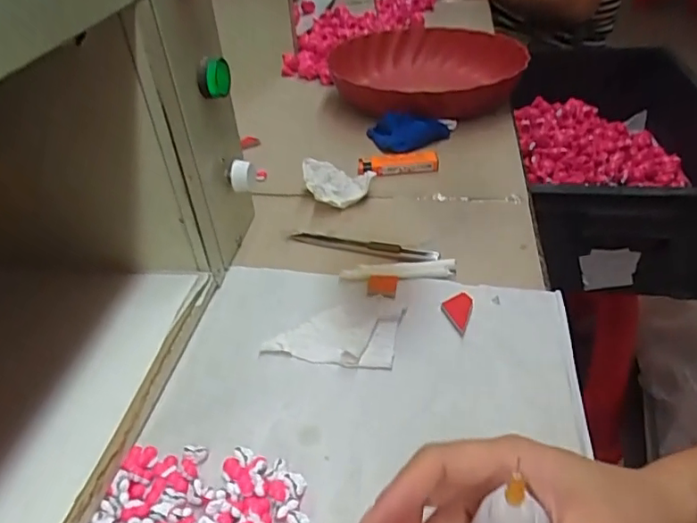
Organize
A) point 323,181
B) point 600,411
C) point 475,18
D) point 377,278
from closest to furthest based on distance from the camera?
1. point 377,278
2. point 323,181
3. point 600,411
4. point 475,18

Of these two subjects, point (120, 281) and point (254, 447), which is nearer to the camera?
point (254, 447)

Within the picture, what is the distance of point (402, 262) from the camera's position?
443mm

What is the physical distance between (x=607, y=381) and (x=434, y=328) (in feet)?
2.06

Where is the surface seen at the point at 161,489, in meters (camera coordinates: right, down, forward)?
(-0.102, 0.125, 0.307)

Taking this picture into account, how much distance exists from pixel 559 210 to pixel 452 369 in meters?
0.37

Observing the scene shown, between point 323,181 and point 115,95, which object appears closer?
point 115,95

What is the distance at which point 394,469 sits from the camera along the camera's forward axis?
1.022 feet

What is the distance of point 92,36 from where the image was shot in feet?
1.08

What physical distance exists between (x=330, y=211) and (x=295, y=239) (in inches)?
1.76

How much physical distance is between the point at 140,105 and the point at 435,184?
290 millimetres

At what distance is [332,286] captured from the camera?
428mm

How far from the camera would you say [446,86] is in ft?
2.62

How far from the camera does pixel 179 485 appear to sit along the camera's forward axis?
0.31 metres

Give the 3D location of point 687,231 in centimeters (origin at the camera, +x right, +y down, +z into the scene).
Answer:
(40.4, -3.6, 66.6)

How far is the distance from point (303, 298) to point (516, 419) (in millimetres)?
169

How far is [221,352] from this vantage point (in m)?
0.39

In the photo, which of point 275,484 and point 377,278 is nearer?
point 275,484

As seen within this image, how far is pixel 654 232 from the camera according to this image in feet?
2.20

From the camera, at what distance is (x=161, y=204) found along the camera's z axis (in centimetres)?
40.1

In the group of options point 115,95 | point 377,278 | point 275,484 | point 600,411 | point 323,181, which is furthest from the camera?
point 600,411

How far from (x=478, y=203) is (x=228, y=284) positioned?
237 mm

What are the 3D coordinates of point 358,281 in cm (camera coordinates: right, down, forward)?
(0.8, 1.6, 43.2)
